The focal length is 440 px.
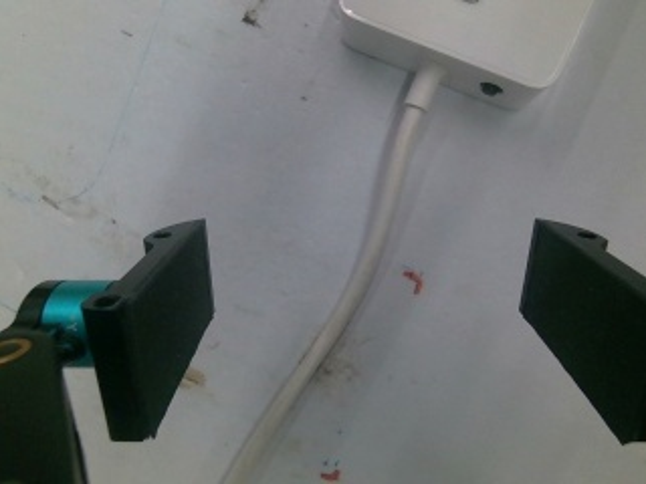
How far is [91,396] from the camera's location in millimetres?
209

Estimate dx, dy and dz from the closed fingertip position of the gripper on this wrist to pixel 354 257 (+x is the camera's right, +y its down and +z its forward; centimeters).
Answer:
(0.3, -0.1, 7.9)

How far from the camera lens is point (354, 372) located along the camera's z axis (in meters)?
0.195

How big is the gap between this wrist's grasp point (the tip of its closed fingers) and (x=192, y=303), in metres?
0.043

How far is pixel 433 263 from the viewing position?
0.189 m

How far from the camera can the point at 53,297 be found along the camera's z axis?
0.269ft

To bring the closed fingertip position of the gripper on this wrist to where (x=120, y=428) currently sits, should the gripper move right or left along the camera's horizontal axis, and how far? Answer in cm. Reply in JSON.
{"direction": "left", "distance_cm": 4.6}

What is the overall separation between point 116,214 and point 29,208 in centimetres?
4.4

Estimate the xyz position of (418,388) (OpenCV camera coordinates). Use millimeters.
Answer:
(42, 64, 192)

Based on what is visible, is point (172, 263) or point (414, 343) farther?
point (414, 343)

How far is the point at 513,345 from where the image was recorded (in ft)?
0.612

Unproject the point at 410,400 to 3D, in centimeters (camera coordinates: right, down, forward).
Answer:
(3.9, 7.0, 19.2)

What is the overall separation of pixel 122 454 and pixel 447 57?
8.89 inches

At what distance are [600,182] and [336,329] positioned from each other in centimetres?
12.8

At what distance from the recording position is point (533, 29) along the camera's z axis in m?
0.153

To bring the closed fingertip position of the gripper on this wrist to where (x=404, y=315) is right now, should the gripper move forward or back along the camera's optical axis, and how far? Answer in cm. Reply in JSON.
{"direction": "forward", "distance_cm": 7.8}

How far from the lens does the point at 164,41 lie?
0.652 feet

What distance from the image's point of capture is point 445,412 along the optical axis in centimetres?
19.1

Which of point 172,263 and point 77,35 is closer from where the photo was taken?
point 172,263

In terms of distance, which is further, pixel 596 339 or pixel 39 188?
pixel 39 188

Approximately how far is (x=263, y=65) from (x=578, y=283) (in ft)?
0.515

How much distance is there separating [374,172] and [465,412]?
0.112 meters

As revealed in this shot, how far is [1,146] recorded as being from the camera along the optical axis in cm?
20.9

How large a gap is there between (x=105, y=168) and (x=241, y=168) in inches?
2.54

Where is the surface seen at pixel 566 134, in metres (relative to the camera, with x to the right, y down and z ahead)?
(0.102, -0.045, 0.181)
